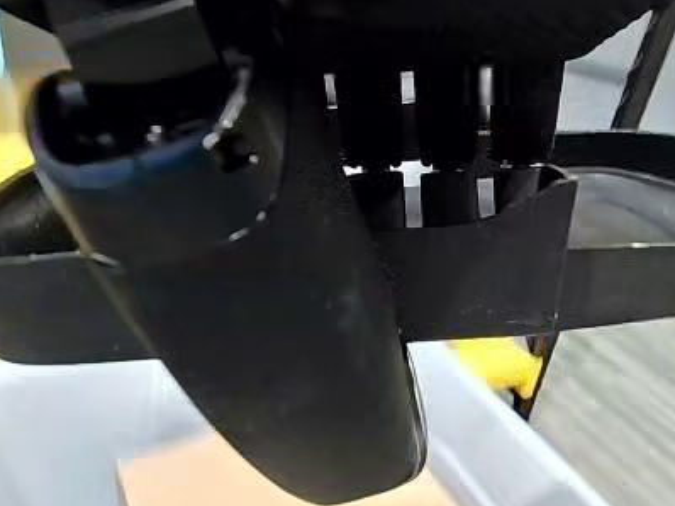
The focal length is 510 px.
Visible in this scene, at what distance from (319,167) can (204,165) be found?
1.4 cm

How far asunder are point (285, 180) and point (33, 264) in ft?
0.187

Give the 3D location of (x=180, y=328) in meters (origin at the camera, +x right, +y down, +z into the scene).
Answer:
(-0.019, 0.009, 0.065)

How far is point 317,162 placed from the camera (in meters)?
0.062

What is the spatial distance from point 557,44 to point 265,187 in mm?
40

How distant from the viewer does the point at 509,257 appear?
0.085 meters

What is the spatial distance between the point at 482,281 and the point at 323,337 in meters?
0.034

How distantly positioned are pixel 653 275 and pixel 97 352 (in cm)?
10.4

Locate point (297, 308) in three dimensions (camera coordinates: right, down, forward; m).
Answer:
(-0.005, 0.007, 0.065)

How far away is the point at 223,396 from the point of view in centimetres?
7.2

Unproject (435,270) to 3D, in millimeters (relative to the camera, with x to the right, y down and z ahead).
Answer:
(17, 3, 86)

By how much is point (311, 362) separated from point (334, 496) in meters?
0.034

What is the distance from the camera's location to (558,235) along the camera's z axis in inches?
3.29

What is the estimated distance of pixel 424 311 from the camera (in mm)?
90

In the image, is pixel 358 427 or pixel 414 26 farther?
pixel 358 427

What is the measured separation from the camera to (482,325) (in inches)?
3.61

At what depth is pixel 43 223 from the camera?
12.9cm

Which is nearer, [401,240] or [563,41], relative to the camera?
[563,41]

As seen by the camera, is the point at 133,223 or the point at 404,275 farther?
the point at 404,275

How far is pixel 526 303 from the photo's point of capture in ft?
0.292

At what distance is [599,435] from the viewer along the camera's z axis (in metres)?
1.152
